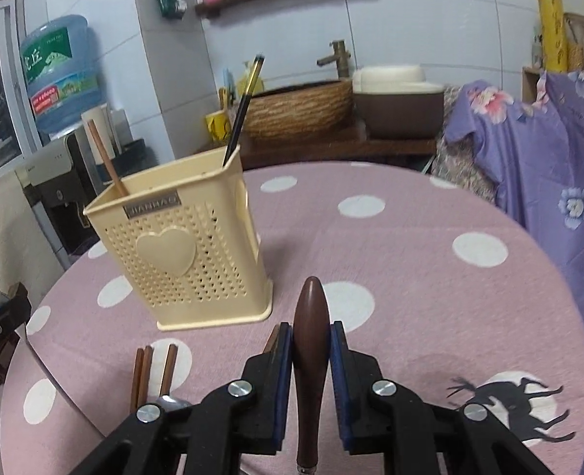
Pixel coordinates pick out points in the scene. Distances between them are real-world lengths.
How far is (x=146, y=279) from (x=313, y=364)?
0.211m

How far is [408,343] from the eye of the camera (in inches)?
8.99

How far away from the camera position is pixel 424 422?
56mm

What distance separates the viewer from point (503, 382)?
0.169 m

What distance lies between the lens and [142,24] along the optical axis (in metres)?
0.691

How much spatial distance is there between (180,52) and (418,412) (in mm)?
1202

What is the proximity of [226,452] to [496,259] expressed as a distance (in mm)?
340

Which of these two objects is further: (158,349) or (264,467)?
(158,349)

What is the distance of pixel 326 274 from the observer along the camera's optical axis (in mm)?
326

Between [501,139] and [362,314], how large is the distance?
0.612 m

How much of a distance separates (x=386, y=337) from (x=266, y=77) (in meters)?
1.146

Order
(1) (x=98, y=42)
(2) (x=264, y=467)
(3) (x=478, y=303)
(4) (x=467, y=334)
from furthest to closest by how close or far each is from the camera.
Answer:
1. (1) (x=98, y=42)
2. (3) (x=478, y=303)
3. (4) (x=467, y=334)
4. (2) (x=264, y=467)

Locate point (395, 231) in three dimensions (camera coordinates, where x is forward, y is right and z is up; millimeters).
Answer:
(368, 132, 8)

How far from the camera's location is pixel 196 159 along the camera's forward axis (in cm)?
26.5

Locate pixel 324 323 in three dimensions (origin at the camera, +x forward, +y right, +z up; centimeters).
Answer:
(11.6, 1.3, -3.4)

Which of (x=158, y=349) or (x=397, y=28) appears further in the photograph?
(x=397, y=28)

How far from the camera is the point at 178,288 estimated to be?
0.267m

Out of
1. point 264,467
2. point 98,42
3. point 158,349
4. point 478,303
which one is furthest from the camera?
point 98,42

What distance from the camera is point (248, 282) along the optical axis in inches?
10.40

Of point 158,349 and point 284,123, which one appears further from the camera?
point 284,123

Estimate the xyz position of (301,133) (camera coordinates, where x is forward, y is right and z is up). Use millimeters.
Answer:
(797, 23, 290)

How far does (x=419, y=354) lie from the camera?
0.216m

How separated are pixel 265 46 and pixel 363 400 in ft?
4.113
